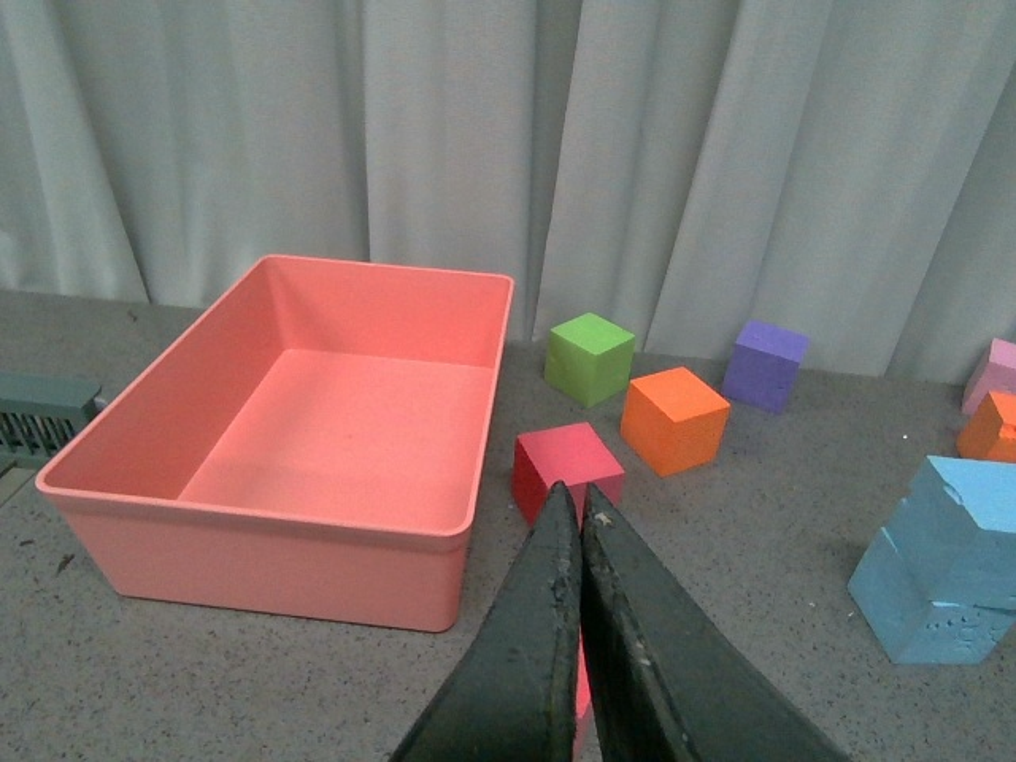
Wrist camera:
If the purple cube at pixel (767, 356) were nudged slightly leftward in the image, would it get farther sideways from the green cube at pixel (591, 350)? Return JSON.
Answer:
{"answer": "no"}
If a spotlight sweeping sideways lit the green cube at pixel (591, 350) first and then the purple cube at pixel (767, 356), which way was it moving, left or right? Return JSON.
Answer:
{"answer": "right"}
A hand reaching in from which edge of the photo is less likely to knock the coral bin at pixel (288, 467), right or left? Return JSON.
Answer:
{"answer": "right"}
